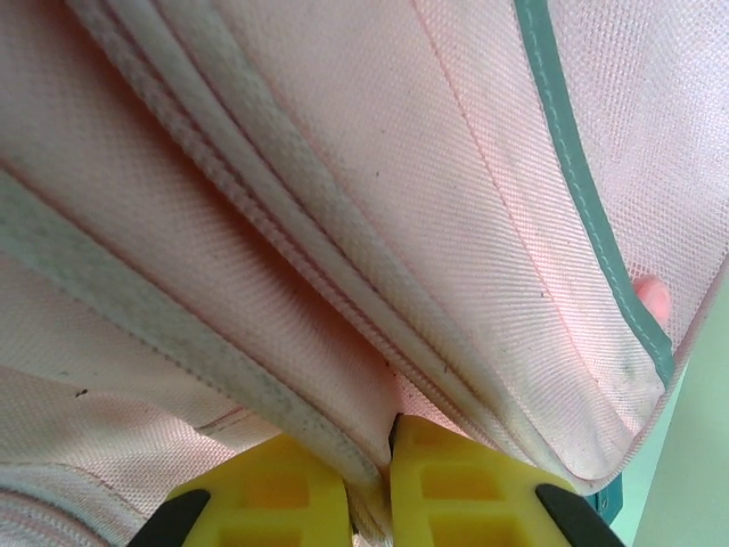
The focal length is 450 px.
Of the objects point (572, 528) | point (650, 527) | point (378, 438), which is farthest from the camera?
point (650, 527)

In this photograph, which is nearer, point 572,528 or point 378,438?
point 572,528

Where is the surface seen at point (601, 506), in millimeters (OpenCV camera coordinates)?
(238, 237, 446)

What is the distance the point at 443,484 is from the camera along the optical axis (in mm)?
70

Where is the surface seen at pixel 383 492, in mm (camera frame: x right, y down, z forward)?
(3, 39, 77)

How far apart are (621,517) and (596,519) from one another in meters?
0.647

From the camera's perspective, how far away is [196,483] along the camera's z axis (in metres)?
0.065

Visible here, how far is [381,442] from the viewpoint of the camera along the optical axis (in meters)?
0.077

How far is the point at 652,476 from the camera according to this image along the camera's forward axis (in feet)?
2.031

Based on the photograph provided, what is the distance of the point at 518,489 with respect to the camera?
62 millimetres

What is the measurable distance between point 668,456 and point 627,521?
0.151 meters

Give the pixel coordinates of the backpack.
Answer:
(342, 205)

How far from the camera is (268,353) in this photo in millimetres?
65

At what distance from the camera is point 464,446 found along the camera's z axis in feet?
0.247

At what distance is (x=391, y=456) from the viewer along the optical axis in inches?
2.92
